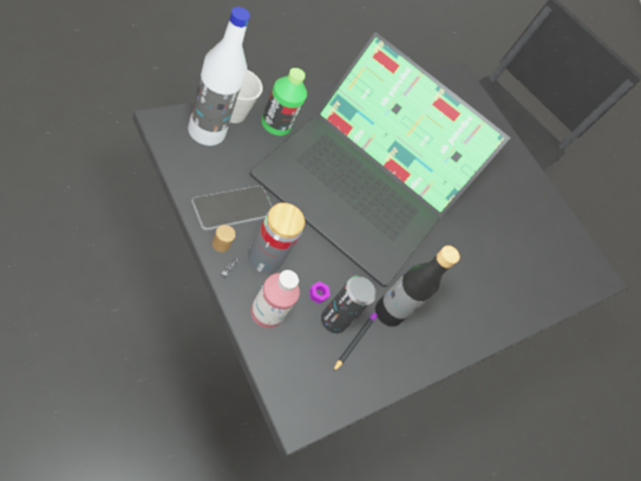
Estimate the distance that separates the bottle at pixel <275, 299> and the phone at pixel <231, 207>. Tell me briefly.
~25 centimetres
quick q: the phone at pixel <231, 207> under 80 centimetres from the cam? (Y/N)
N
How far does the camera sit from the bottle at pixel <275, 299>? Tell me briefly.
Somewhere near 99 centimetres.
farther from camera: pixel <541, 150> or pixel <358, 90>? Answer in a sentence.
Pixel <541, 150> is the more distant one.
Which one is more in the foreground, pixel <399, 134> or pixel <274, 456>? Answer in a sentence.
I'd say pixel <399, 134>.
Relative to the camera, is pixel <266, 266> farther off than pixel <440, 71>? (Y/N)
N
